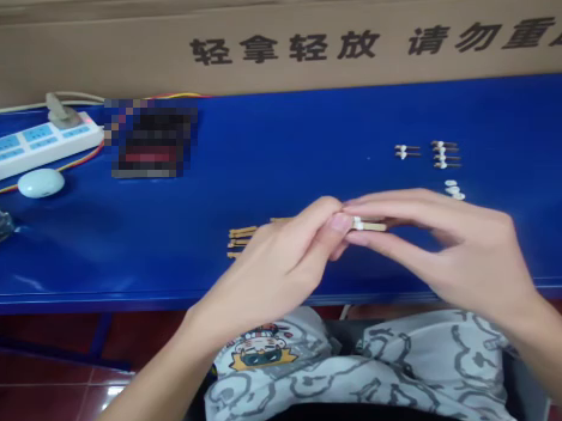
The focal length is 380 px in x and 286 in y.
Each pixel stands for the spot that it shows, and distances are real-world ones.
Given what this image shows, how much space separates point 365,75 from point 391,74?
3.4 cm

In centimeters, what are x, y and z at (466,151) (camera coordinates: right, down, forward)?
(20.6, -8.6, 42.7)

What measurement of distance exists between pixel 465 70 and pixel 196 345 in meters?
0.542

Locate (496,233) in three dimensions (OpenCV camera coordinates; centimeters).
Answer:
(12.8, 1.9, 22.6)

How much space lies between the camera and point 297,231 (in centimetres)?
25.3

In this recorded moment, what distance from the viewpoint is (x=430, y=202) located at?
0.241m

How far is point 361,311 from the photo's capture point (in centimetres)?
92.5

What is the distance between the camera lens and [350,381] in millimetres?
474

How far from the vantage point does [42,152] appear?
1.515 feet

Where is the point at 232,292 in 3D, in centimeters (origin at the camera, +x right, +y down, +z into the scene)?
(-3.3, 7.4, 25.4)

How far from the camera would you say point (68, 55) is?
0.484m

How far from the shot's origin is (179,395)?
0.266 meters

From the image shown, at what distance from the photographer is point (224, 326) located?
249 mm

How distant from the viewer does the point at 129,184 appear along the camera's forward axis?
0.448 meters

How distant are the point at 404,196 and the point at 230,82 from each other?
38.7 centimetres
